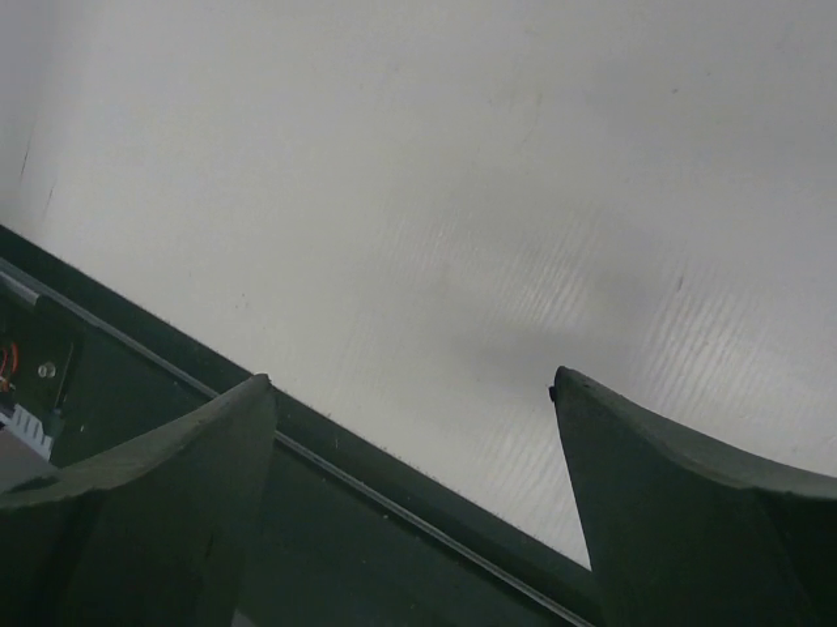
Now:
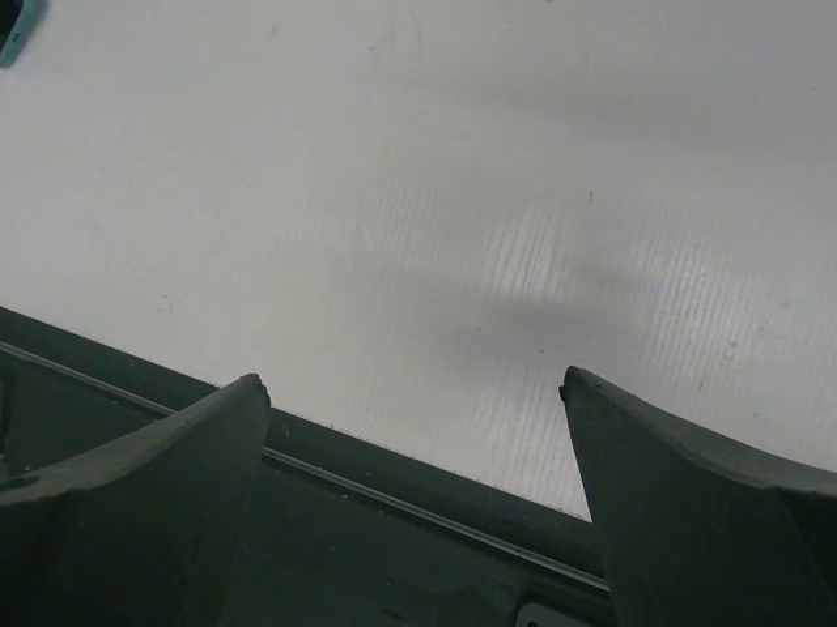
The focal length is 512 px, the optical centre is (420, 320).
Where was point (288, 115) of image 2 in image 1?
[393, 143]
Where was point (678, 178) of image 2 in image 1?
[770, 278]
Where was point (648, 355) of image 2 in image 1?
hidden
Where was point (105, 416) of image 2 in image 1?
[160, 392]
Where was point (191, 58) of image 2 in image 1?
[307, 70]
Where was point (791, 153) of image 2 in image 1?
out of view
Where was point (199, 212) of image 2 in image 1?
[288, 218]
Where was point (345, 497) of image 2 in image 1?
[384, 516]
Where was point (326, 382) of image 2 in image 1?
[384, 403]
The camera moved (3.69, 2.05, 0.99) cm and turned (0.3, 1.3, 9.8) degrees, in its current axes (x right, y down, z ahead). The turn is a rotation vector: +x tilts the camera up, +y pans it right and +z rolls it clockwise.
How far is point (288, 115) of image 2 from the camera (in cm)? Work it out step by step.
Same point in image 1: (393, 143)
Lens distortion: small
Without the rotation = (393, 143) rotated by (-0.3, -1.3, -9.8) degrees = (352, 154)
Shift in x = 352 - 288 = 64 px
Pixels from centre = 352 - 420 = -68 px
Depth = (focal length * move right - pixels from centre * move ahead) / shift = (512 * 3.69 - (-68) * 0.99) / 64 = (1889.28 - (-67.32)) / 64 = 1956.6 / 64 = 30.6 cm
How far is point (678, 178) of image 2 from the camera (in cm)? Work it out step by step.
Same point in image 1: (770, 278)
Lens distortion: small
Without the rotation = (770, 278) rotated by (-0.3, -1.3, -9.8) degrees = (741, 224)
Shift in x = 741 - 678 = 63 px
Pixels from centre = 741 - 420 = 321 px
Depth = (focal length * move right - pixels from centre * move ahead) / shift = (512 * 3.69 - 321 * 0.99) / 63 = (1889.28 - 317.79) / 63 = 1571.49 / 63 = 24.9 cm
